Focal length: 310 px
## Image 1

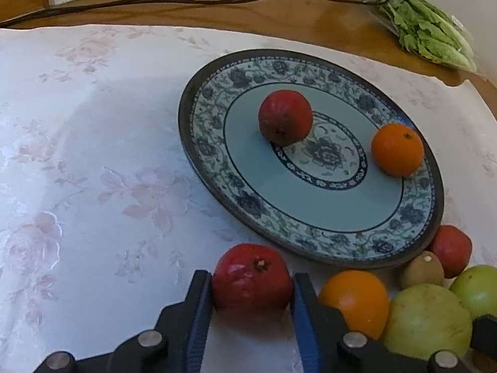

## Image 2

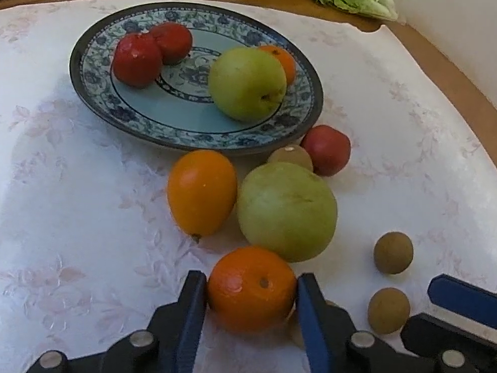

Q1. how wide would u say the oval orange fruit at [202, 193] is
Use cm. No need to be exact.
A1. 3 cm

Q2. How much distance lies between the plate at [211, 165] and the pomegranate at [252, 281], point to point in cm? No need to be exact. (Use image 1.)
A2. 7 cm

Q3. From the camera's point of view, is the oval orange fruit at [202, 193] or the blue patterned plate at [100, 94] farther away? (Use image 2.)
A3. the blue patterned plate

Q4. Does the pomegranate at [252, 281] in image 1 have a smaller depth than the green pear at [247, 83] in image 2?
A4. yes

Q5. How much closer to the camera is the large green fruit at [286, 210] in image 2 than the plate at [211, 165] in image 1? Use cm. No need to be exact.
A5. 3 cm

